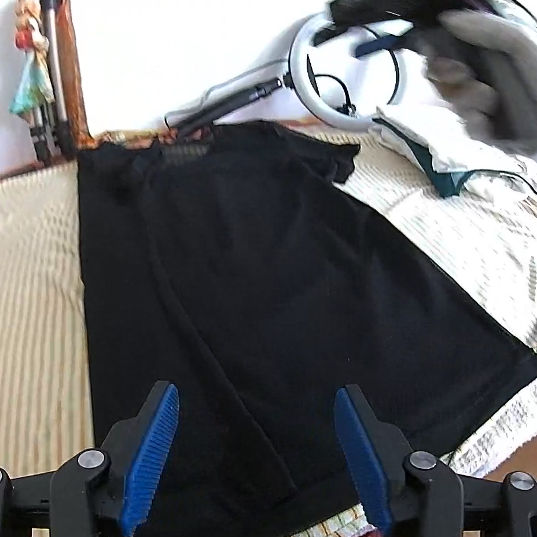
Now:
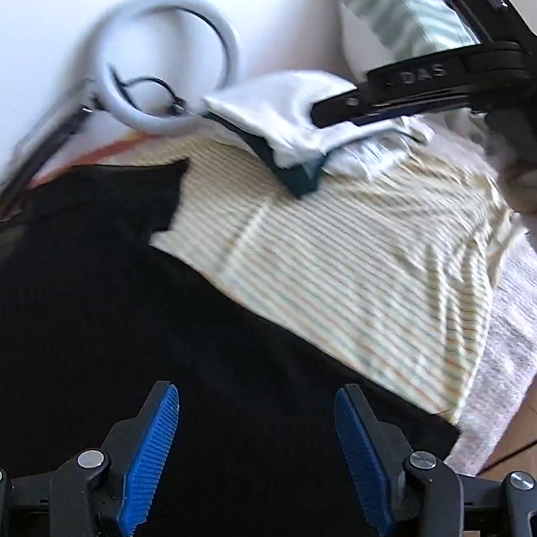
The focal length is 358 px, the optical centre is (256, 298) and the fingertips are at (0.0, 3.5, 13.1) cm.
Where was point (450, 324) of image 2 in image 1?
out of view
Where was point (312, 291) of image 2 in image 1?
[450, 253]
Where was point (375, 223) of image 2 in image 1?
[497, 231]
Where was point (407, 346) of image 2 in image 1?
[511, 308]
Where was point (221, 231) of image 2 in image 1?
[385, 198]
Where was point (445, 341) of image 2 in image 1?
out of view
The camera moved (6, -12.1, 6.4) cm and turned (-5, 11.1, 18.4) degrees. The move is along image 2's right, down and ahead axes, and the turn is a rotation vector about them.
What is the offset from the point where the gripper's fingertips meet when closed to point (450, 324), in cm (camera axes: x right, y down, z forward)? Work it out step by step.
Match in image 1: out of view, so can't triangulate
Depth by eye ~ 25.7 cm
Right of the camera ~ 15.6 cm
Down from the camera ~ 2.1 cm
From the fingertips = (right, down, depth) - fingertips = (15.6, 2.1, 25.7) - (0.0, 3.5, 13.1) = (15.6, -1.4, 12.6) cm
Between the fingers? no
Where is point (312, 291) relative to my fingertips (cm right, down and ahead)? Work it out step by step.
Match in image 1: (450, 253)
Lens distortion: too large to triangulate
Depth by eye ~ 28.8 cm
Right of the camera = (x - centre x) * depth / focal length = (312 - 256) * 28.8 / 358 = 4.5 cm
Down from the camera = (y - centre y) * depth / focal length = (291 - 298) * 28.8 / 358 = -0.6 cm
From the fingertips = (right, down, depth) - fingertips = (4.5, -0.6, 28.8) - (0.0, 3.5, 13.1) = (4.5, -4.1, 15.7) cm
Between the fingers? no
